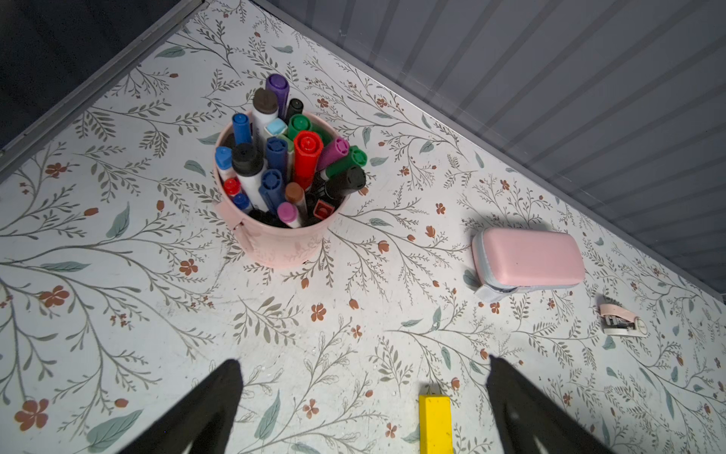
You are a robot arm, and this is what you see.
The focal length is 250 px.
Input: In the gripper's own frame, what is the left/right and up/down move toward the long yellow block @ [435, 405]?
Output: right 0.072 meters and down 0.175 meters
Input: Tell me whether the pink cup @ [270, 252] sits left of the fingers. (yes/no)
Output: yes
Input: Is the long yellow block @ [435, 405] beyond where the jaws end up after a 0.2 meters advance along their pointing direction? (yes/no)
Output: no
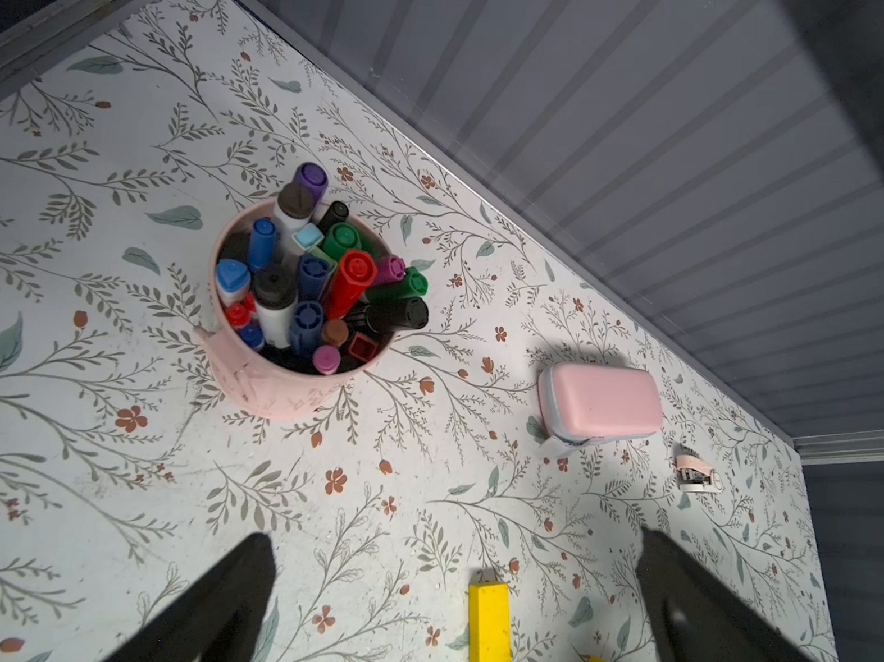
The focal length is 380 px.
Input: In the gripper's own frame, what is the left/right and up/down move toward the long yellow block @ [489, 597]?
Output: right 0.028 meters and down 0.209 meters
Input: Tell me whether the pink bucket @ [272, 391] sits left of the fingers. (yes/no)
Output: yes
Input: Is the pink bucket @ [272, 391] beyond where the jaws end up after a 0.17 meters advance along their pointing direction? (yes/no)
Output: no
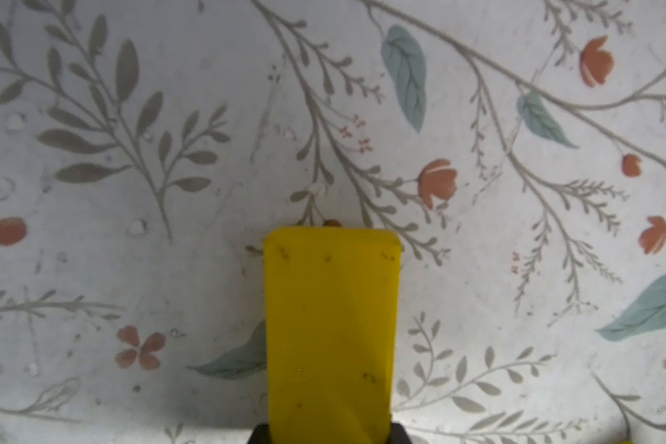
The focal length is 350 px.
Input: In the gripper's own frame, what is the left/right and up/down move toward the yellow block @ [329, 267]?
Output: right 0.001 meters and up 0.050 meters
